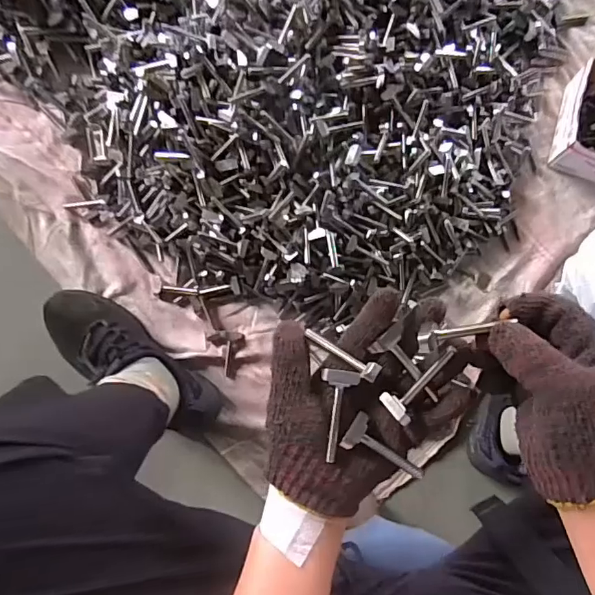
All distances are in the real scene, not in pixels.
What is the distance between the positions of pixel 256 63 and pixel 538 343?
0.547 meters

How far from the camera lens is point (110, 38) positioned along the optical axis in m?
0.712

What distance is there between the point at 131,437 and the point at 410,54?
1.920ft

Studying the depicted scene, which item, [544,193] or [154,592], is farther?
[544,193]

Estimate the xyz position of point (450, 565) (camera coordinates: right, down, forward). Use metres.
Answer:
(0.138, 0.242, 0.404)

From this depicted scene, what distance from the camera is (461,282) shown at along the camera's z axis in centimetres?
69.6

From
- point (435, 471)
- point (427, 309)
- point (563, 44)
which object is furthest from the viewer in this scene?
point (563, 44)

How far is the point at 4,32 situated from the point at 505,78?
0.656 m

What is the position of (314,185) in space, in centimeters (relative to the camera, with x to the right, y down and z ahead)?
(3.0, -14.1, 67.7)

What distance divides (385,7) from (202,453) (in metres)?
0.635

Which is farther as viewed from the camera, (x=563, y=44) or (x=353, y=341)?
(x=563, y=44)

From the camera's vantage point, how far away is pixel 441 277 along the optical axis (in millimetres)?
692

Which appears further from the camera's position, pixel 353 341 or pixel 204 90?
pixel 204 90

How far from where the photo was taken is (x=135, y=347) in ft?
2.063

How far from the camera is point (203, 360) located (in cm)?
69.4

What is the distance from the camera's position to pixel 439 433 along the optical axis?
66.1 centimetres

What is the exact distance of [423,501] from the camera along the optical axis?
66.1 cm

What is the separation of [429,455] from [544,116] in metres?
0.538

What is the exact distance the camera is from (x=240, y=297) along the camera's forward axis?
704mm

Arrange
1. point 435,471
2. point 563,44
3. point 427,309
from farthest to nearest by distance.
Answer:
1. point 563,44
2. point 435,471
3. point 427,309

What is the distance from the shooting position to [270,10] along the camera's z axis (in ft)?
2.277

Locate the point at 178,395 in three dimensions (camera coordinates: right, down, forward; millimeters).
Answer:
(-133, 121, 614)

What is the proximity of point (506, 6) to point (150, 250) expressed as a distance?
60.6 centimetres
